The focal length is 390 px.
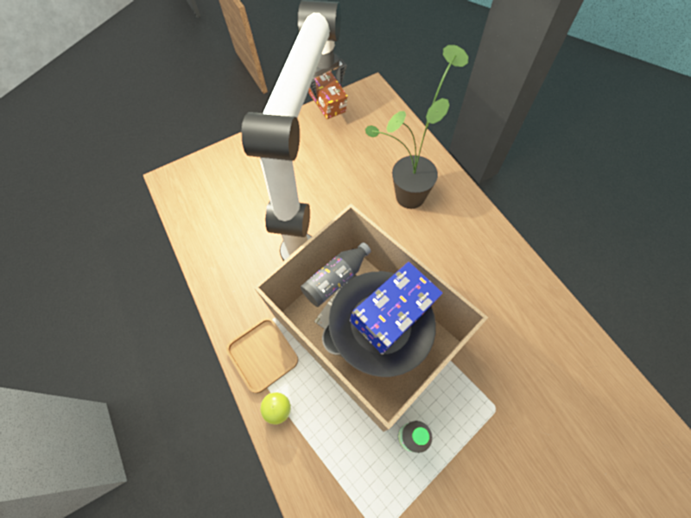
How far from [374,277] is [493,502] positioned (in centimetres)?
55.5

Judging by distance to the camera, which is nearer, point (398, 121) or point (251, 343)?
point (398, 121)

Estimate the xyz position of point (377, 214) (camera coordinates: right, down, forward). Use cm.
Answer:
(9.7, -13.4, 117.5)

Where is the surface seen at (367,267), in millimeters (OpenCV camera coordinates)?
(62, 23, 1098)

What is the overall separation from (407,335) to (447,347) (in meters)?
0.17

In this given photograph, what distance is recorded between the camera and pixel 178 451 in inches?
69.87

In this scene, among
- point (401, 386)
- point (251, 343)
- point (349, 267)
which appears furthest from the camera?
point (251, 343)

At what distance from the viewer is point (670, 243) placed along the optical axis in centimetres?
211.0

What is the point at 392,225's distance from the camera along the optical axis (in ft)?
3.79

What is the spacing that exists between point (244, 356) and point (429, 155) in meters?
0.83

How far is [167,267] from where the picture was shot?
85.67 inches

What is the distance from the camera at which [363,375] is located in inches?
38.30

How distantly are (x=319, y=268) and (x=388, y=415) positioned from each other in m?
0.40

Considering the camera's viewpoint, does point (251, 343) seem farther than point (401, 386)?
Yes

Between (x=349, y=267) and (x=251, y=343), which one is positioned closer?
(x=349, y=267)

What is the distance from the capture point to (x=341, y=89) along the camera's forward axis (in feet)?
3.88

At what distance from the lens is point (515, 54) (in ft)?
5.38

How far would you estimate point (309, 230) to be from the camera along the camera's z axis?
3.808 feet

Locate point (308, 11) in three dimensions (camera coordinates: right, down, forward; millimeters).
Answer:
(-88, -591, 933)

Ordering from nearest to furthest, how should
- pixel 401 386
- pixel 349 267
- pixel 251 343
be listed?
pixel 349 267
pixel 401 386
pixel 251 343

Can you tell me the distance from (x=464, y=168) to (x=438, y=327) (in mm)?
1615

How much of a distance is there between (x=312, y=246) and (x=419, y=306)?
0.933 ft

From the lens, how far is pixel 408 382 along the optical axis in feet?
3.16
